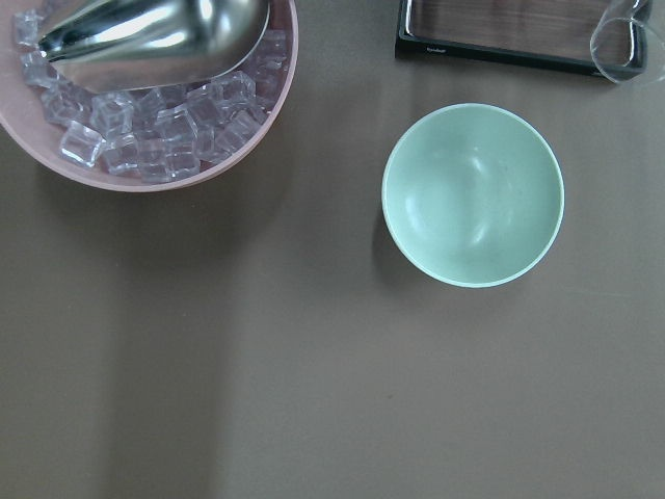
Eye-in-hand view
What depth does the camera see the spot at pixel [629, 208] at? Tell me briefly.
Approximately 413 millimetres.
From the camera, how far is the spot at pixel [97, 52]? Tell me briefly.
It's roughly 299 millimetres from the lens.
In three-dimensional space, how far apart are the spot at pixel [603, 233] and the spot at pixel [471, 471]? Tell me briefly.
It comes to 228 millimetres.
